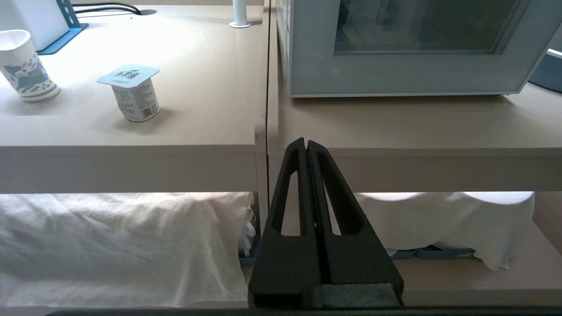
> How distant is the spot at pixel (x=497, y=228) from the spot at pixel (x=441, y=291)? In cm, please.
21.7
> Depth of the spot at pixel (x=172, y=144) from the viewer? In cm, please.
37.4
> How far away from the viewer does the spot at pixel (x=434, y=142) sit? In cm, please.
38.9
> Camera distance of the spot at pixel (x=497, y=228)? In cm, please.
66.6
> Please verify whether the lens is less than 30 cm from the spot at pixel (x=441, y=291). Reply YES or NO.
NO
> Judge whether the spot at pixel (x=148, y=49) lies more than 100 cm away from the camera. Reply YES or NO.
NO
